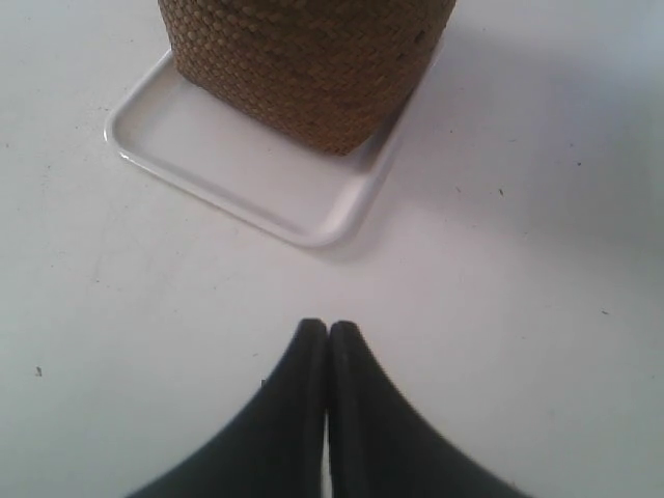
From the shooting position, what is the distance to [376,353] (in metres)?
0.33

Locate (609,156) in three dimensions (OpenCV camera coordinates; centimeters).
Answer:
(22.8, -5.8, 42.3)

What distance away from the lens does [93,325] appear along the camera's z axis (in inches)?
12.50

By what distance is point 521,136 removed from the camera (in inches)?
16.65

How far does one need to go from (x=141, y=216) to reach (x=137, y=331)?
0.08 m

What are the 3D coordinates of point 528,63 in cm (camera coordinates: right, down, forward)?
(17.7, -14.7, 46.3)

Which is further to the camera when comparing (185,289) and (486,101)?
(486,101)

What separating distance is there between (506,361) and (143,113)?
12.46 inches

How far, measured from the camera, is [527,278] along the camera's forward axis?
36.2 cm

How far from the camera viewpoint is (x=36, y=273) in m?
0.33

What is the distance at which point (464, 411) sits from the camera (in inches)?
12.44

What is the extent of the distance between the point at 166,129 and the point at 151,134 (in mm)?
11

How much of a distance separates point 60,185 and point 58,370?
0.13 metres

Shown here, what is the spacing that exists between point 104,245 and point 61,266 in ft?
0.09

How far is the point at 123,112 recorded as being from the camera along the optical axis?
0.39 metres

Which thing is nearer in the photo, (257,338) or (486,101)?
(257,338)

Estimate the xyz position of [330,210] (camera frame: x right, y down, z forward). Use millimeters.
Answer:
(0, -13, 372)

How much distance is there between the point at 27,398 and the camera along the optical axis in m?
0.29

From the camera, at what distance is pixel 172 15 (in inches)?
12.90

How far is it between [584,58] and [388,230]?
27.0 cm
